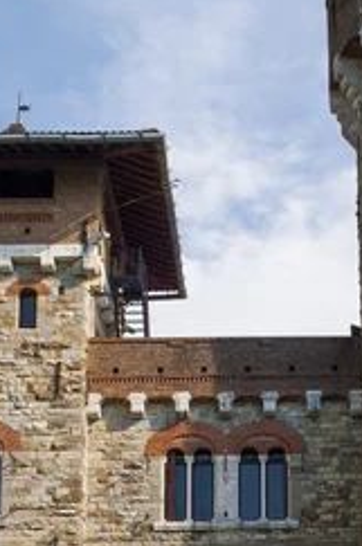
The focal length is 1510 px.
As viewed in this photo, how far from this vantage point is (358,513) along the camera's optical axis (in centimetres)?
2642

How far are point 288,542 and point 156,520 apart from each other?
7.76ft

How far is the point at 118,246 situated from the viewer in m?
32.0

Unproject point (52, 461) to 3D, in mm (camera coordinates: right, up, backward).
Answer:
(-2237, -3303, -26551)

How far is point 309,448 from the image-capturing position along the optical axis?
26916 millimetres

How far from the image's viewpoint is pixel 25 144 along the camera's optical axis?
27.8 meters

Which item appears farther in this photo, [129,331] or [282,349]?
[129,331]

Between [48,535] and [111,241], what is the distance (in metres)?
6.95

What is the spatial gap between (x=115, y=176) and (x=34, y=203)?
2.28m

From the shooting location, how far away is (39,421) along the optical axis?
26.8 metres

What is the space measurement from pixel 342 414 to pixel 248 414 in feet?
5.58

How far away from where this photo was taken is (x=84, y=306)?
27422 millimetres

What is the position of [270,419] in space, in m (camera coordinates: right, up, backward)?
(1.62, -2.63, -27.16)

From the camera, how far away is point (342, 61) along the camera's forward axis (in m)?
27.1

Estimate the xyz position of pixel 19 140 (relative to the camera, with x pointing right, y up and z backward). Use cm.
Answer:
(-295, 242, -2764)

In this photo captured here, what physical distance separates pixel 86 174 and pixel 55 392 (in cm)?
419

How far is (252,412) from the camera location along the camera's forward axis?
27.2 meters

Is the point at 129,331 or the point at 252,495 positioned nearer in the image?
the point at 252,495

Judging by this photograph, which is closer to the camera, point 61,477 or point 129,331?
point 61,477

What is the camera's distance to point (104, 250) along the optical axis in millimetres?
28900

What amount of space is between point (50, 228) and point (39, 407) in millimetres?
3356
